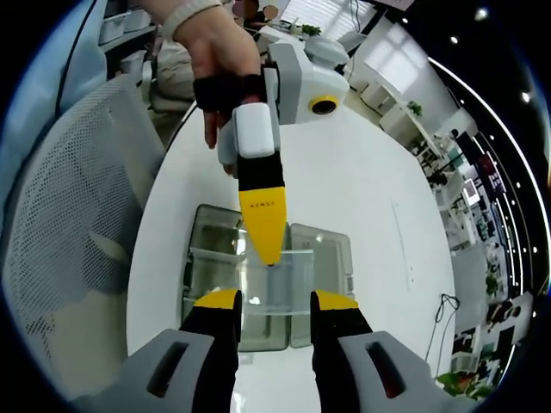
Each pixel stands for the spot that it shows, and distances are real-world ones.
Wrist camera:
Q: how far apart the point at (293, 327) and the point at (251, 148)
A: 20.1 centimeters.
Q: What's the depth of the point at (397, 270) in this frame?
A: 35.1 centimeters.
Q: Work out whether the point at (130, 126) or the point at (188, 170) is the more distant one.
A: The point at (188, 170).
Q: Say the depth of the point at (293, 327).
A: 18.8 centimeters.
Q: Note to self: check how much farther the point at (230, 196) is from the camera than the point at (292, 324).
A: 7.8 centimeters.
